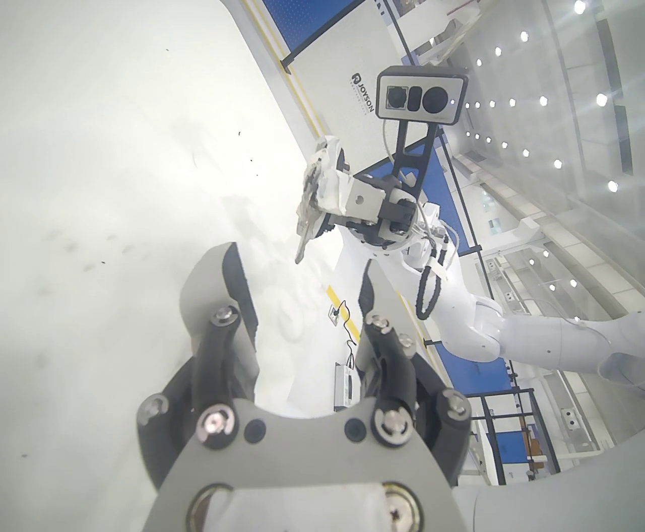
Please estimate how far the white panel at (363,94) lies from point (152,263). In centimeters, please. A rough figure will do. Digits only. 296
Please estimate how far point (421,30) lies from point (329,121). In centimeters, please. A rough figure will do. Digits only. 435
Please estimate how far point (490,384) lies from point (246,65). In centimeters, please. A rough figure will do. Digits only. 531
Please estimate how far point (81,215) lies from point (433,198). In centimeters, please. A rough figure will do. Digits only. 307
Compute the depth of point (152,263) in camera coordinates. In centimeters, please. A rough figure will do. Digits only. 21
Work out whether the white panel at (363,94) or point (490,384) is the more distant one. point (490,384)
